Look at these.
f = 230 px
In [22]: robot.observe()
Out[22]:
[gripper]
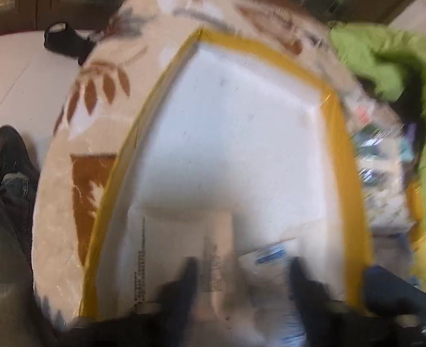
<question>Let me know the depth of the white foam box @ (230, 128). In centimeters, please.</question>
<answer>21.3</answer>
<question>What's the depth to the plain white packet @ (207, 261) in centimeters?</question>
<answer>14.1</answer>
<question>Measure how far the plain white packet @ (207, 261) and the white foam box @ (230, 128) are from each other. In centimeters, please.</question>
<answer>12.2</answer>
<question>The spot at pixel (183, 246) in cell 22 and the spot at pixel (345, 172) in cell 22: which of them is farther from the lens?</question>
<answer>spot at pixel (345, 172) in cell 22</answer>
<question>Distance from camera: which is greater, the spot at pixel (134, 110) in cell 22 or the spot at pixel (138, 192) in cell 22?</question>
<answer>spot at pixel (134, 110) in cell 22</answer>
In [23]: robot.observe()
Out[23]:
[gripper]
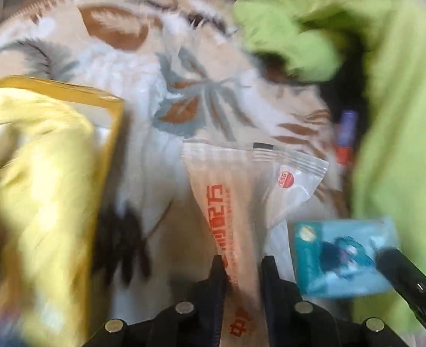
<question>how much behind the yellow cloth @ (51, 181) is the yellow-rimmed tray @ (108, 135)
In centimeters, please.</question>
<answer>5.0</answer>
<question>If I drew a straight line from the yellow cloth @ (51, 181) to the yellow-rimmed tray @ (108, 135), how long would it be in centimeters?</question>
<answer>6.1</answer>
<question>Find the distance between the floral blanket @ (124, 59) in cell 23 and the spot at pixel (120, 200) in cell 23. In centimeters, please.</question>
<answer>17.5</answer>
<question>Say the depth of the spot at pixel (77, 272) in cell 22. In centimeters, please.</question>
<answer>12.7</answer>
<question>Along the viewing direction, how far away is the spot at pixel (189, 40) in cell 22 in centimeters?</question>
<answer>20.7</answer>
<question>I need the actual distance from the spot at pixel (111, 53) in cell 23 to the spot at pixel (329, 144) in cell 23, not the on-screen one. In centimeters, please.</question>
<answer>31.3</answer>
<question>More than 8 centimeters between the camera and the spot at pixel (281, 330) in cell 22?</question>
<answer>yep</answer>
